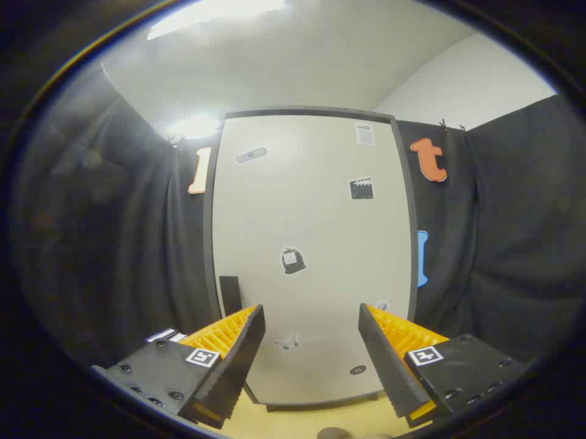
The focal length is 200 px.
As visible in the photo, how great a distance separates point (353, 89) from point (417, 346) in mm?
2216

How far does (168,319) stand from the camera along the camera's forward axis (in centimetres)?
72.4

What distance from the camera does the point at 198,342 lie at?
3.12 inches

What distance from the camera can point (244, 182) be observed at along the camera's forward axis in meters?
0.307

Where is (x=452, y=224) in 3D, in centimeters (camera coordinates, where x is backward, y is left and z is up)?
(-69.4, -71.4, -1.5)

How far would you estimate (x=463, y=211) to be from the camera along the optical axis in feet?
2.227

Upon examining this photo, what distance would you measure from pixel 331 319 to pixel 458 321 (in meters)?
0.999

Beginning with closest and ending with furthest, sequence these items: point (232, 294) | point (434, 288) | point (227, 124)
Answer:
point (232, 294), point (227, 124), point (434, 288)

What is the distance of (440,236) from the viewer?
0.710 meters

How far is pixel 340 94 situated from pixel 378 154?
190.6 centimetres

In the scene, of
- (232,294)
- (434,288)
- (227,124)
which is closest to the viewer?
(232,294)

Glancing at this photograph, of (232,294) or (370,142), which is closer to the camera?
(232,294)

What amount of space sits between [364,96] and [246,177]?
6.813 ft

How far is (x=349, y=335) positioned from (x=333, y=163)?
33.8 centimetres

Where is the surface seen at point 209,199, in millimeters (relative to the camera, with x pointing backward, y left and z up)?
(-301, 136, 38)

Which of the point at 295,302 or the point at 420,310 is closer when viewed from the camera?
the point at 295,302

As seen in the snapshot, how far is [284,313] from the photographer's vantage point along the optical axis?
0.914ft

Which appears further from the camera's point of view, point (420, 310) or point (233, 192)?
point (420, 310)

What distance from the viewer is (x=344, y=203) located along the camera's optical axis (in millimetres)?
307

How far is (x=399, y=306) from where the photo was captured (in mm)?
285

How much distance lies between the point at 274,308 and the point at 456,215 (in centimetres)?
89.4

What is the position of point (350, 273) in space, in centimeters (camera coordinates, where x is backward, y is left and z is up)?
(-29.1, -8.7, -9.7)

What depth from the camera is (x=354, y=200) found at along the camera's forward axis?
1.010 feet
